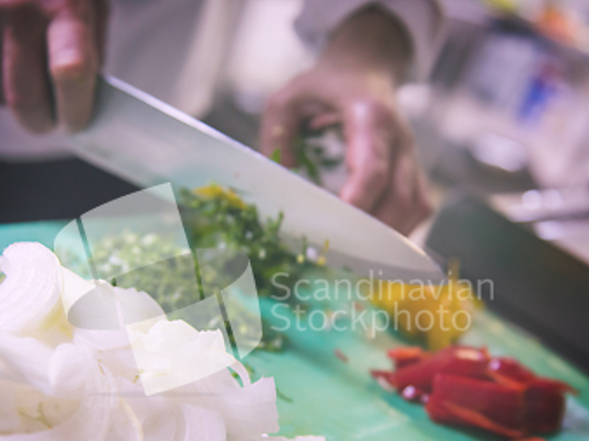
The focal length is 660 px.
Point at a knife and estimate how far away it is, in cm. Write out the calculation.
Location: (244, 169)
Endpoints: (94, 113), (442, 276)
Size in pixels = sqrt((442 - 94)^2 + (276 - 113)^2) = 384 px
Physical size: about 20.5 cm
Depth = focal length * physical size / size in pixels = 660 * 20.5 / 384 = 35.2 cm
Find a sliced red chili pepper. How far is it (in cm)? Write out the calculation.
Location: (478, 405)
Endpoints: (431, 393), (525, 417)
Size in pixels = sqrt((525 - 431)^2 + (417 - 393)^2) = 97 px
Physical size: about 4.9 cm
Depth = focal length * physical size / size in pixels = 660 * 4.9 / 97 = 33.3 cm
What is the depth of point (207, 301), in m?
0.33
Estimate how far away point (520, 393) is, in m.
0.33
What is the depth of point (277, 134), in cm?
42.5
